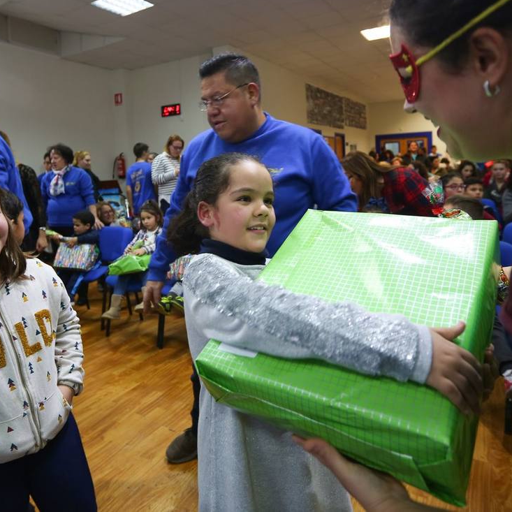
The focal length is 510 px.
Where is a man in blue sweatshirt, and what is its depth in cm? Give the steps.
Pixel: (279, 156)
Endpoints: (177, 461), (259, 74)
Apparent size = sqrt((259 - 177)^2 + (461 - 74)^2) = 396 px
True size: about 145.9 cm
Distance = focal length * true size / apparent size = 510 * 145.9 / 396 = 187.9 cm
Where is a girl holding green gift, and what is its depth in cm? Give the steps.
Pixel: (137, 251)
Endpoints: (111, 319), (157, 203)
Apparent size = sqrt((157 - 111)^2 + (319 - 203)^2) = 125 px
True size: about 98.1 cm
Distance = focal length * true size / apparent size = 510 * 98.1 / 125 = 400.2 cm
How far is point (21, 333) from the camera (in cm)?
148.3
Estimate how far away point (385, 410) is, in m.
0.848
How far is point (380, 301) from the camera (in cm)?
96.2
